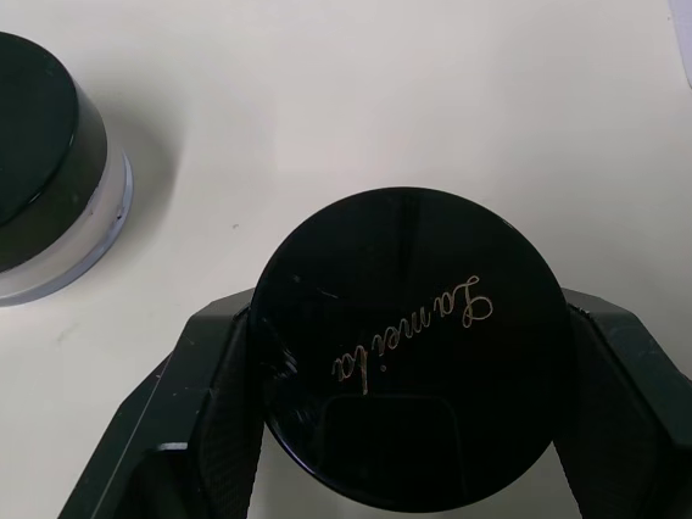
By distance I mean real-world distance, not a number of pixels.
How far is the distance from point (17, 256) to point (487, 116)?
0.389ft

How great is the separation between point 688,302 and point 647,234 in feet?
0.06

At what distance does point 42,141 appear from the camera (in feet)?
0.30

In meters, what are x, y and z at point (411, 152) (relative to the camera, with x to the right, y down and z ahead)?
(0.017, -0.029, 0.129)

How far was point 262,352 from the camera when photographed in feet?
0.24

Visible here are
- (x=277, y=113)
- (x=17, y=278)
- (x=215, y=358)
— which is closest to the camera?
(x=215, y=358)

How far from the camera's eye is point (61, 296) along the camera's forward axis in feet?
0.37

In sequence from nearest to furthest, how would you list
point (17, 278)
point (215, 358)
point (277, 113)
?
point (215, 358)
point (17, 278)
point (277, 113)

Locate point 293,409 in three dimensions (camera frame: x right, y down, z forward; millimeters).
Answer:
(-8, 22, 71)

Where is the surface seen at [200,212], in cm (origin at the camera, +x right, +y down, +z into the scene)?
(-3.7, -1.2, 12.1)

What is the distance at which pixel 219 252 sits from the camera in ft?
0.38

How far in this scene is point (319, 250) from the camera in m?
0.08

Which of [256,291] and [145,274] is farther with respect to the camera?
[145,274]

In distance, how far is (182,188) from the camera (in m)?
0.12

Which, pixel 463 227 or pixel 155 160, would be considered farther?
pixel 155 160

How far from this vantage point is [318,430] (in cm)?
7.0

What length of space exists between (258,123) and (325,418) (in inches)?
3.52

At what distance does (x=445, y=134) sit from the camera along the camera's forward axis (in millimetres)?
131

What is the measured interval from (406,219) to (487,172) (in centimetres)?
5.7

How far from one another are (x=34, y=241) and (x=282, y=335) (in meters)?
0.06

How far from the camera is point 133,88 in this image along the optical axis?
0.14 m

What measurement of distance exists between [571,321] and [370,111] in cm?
8.4

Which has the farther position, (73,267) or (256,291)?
(73,267)
